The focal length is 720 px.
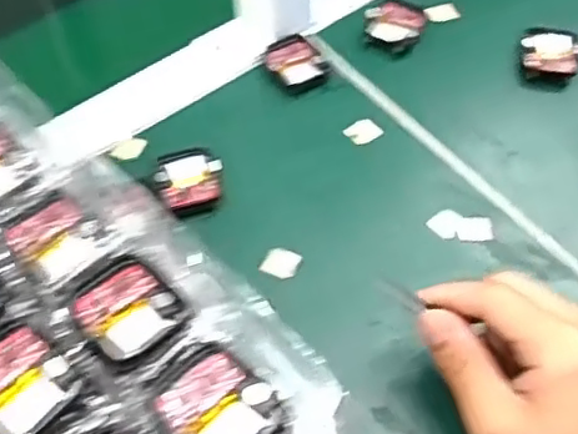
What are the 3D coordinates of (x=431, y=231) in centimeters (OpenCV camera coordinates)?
(8.4, 0.9, 42.8)

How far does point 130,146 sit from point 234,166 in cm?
6.8

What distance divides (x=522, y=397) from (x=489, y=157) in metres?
0.19

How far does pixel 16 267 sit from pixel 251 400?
117 mm

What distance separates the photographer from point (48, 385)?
25.9 cm

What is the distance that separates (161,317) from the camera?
0.916 feet

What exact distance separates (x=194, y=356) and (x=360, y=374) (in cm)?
13.6

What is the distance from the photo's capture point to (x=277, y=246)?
42.7cm

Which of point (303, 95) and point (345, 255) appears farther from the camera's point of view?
point (303, 95)

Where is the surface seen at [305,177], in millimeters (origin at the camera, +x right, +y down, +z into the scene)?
(10, -24, 453)

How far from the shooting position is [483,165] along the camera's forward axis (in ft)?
1.53

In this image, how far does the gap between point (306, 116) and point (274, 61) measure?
0.155 feet

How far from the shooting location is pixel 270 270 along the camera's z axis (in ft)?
1.36

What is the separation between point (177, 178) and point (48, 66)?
61.6 cm

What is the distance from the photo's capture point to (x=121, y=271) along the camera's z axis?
293mm

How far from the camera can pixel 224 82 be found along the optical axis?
0.49 m

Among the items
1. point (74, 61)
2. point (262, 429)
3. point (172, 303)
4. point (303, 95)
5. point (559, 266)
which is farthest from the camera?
point (74, 61)

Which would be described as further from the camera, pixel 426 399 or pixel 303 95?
pixel 303 95

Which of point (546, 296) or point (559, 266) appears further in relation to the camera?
point (559, 266)

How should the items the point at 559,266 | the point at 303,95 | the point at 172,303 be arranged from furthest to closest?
the point at 303,95, the point at 559,266, the point at 172,303

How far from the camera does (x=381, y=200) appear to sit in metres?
0.44

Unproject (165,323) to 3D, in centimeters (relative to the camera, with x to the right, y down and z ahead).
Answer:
(-4.8, 4.1, 27.8)

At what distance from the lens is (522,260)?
0.42 m
